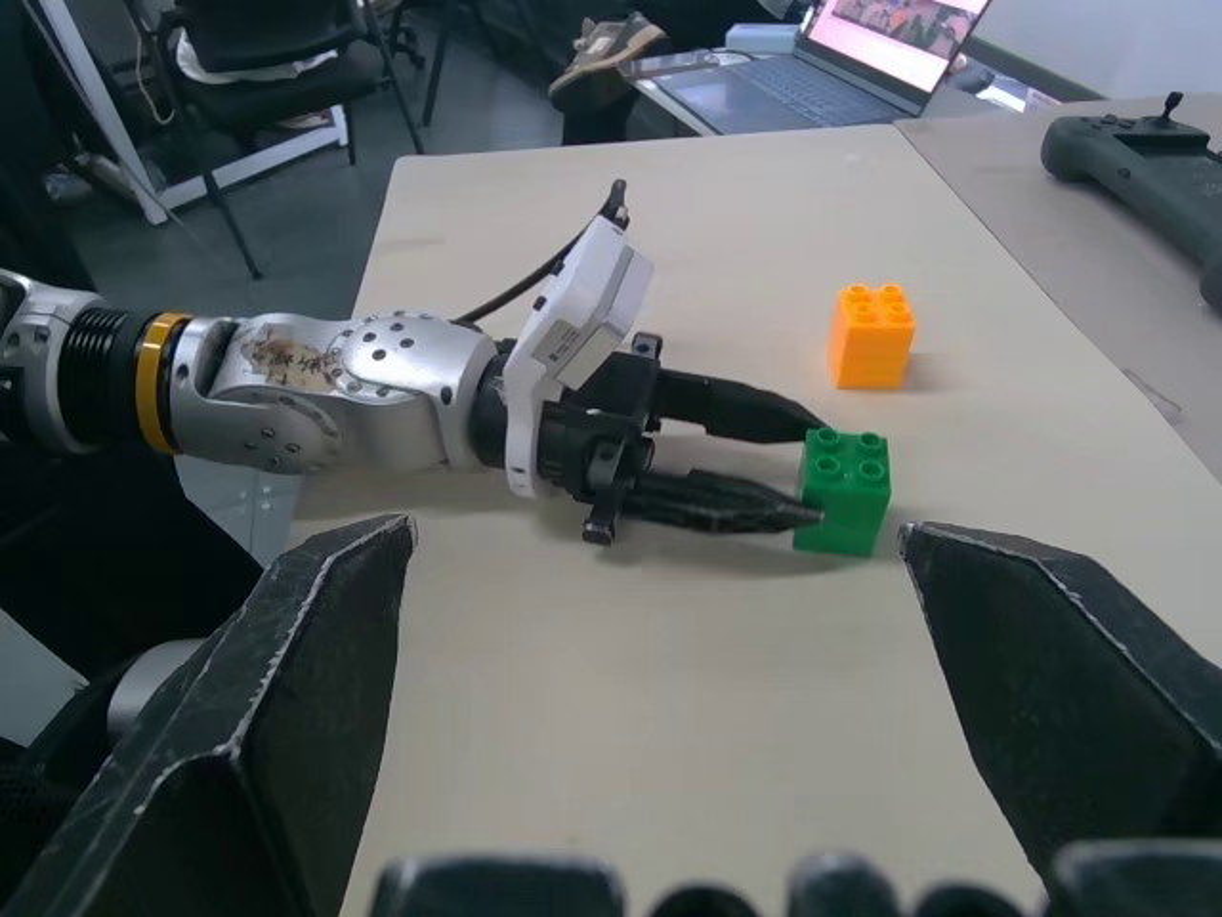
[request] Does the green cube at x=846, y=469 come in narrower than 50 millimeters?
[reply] yes
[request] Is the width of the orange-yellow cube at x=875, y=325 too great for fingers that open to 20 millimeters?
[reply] yes
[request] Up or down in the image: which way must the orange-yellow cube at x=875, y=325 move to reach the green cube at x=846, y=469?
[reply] down
